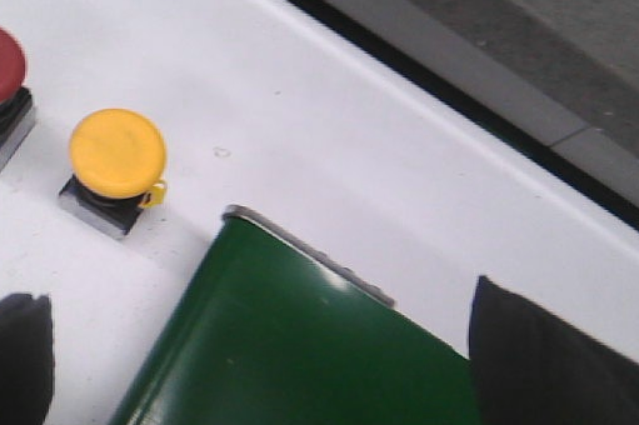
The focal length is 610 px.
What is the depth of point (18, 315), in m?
0.099
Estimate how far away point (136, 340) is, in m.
0.292
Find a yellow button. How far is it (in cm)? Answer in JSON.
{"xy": [116, 146], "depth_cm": 24.5}
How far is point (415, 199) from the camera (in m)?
0.368
